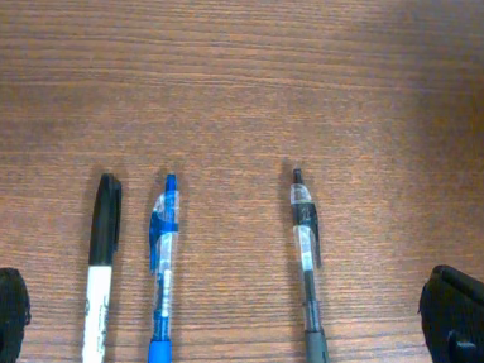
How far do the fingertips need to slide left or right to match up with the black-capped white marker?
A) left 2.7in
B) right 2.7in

A

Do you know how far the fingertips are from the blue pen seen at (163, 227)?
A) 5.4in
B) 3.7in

A

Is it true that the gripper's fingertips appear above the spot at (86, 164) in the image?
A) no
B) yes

A

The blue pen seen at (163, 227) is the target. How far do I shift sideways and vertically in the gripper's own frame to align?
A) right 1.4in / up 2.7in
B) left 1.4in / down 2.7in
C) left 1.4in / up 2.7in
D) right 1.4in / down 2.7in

B

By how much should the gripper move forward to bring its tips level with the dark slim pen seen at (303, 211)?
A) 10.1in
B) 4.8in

B

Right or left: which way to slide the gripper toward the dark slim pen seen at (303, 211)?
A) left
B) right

B

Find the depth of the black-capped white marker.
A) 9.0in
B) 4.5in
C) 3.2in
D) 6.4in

A

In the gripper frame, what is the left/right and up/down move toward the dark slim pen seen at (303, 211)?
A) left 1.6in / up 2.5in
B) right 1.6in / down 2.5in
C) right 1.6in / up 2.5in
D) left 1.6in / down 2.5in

B

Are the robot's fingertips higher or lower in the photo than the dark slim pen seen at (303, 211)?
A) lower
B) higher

A

